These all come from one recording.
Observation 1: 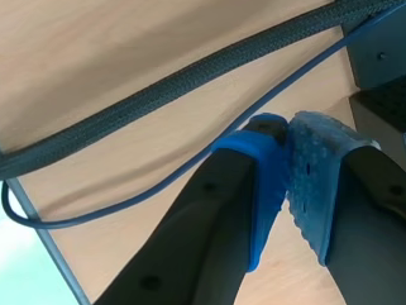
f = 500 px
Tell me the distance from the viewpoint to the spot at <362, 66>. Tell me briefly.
Somewhere near 0.329m.
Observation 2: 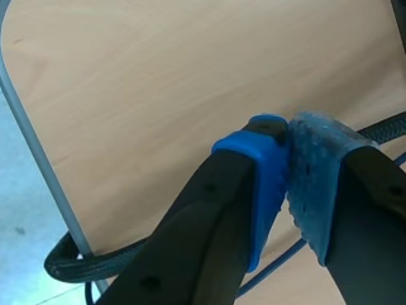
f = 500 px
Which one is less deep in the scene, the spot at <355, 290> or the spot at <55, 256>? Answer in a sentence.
I'd say the spot at <355, 290>.
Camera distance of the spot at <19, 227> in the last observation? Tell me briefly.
About 1.030m.
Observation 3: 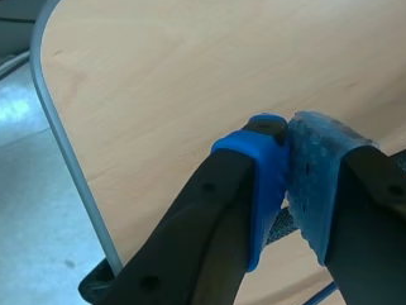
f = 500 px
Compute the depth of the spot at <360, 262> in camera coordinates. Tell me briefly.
0.099m or so.
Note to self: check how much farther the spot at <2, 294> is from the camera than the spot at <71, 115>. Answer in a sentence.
The spot at <2, 294> sits 0.757m further back.
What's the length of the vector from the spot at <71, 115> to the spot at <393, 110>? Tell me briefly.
About 0.189m, straight-line.
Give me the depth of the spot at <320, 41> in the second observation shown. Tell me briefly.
Depth: 0.303m.
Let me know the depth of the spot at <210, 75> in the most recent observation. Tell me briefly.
About 0.285m from the camera.
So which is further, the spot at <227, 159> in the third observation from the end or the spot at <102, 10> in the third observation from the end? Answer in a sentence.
That's the spot at <102, 10> in the third observation from the end.
